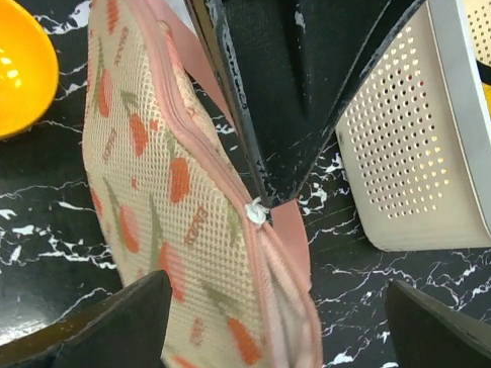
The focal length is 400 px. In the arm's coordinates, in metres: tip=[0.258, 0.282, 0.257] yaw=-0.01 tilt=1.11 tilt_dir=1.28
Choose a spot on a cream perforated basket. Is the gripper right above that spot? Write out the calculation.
Cream perforated basket: at (434, 185)
Going straight down, the gripper lands at: (145, 296)
Gap right in the picture ≈ 0.232 m
Gap up in the picture ≈ 0.101 m
Picture right, in the arm's axes = (cos(yaw), sin(yaw)) = (cos(-0.01), sin(-0.01)) = (1.000, -0.010)
Picture up, in the arm's axes = (-sin(yaw), cos(yaw)) = (0.010, 1.000)
Move = gap right × picture right + gap up × picture up = 0.232 × (1.000, -0.010) + 0.101 × (0.010, 1.000) = (0.233, 0.099) m
Goal = tip + move = (0.258, 0.282) + (0.233, 0.099) = (0.491, 0.381) m
Distance to move = √(0.233² + 0.099²) = 0.253 m
Lined up (within 0.02 m)? 0.253 ≥ 0.02, so no
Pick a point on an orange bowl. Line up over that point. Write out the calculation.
Orange bowl: at (3, 56)
Going straight down, the gripper lands at: (145, 296)
Gap right in the picture ≈ -0.121 m
Gap up in the picture ≈ 0.178 m
Picture right, in the arm's axes = (cos(yaw), sin(yaw)) = (cos(-0.01), sin(-0.01)) = (1.000, -0.010)
Picture up, in the arm's axes = (-sin(yaw), cos(yaw)) = (0.010, 1.000)
Move = gap right × picture right + gap up × picture up = -0.121 × (1.000, -0.010) + 0.178 × (0.010, 1.000) = (-0.119, 0.179) m
Goal = tip + move = (0.258, 0.282) + (-0.119, 0.179) = (0.139, 0.461) m
Distance to move = √((-0.119)² + 0.179²) = 0.215 m
Lined up already (within 0.02 m)? 0.215 ≥ 0.02, so no
